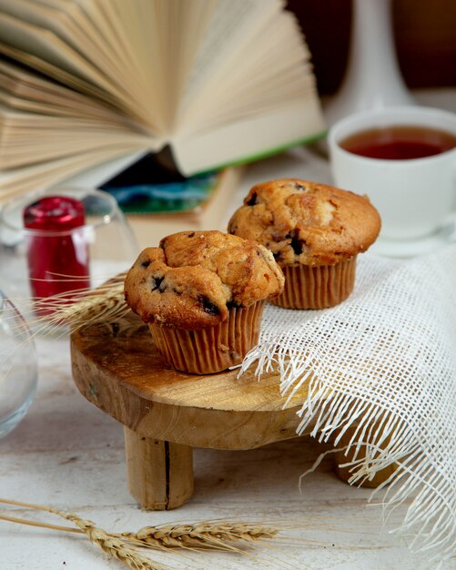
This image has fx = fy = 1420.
Would you mind estimating how wide the dried wheat sprig at (200, 535) is, in millimeters? No need to be exact. Leave out the unit.
12
Where along the depth axis is the blueberry muffin at (203, 297), counting from the camera, in millimeters? No need to be exact. Leave out the unit.
658
Does the blueberry muffin at (203, 297) stretch wider than 30 mm? Reply YES or NO.
YES
how far between the dried wheat sprig at (200, 535) and the wooden stand at (175, 409)
Give it in millimeters. No need to be exact. Leave out the unit.
62
